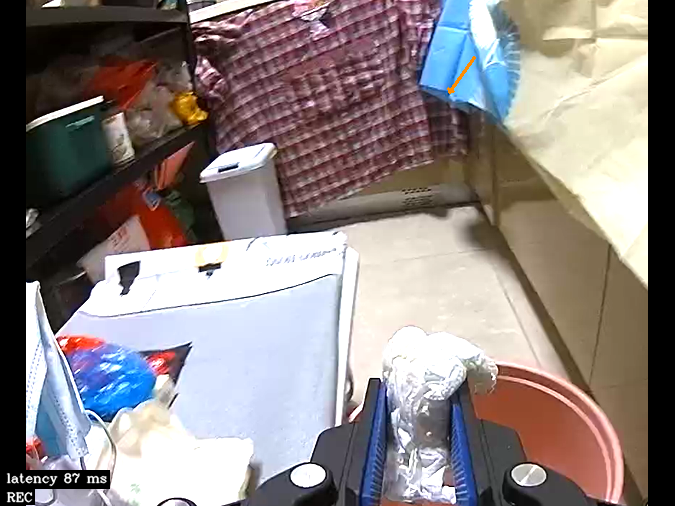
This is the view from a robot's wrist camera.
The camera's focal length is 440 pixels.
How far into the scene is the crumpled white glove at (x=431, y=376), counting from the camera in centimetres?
10.6
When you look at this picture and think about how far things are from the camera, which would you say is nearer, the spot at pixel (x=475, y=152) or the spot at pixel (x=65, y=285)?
spot at pixel (x=65, y=285)
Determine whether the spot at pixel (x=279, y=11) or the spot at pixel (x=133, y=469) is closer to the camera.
spot at pixel (x=133, y=469)
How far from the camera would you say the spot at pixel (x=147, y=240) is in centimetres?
103.4
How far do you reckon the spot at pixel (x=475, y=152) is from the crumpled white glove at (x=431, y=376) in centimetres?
121.2
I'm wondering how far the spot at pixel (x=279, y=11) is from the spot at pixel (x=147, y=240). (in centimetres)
76.7
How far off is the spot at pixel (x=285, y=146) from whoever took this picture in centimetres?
139.2
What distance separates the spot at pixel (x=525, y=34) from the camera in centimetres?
48.5
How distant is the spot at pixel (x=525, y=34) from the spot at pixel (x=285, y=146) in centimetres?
99.3
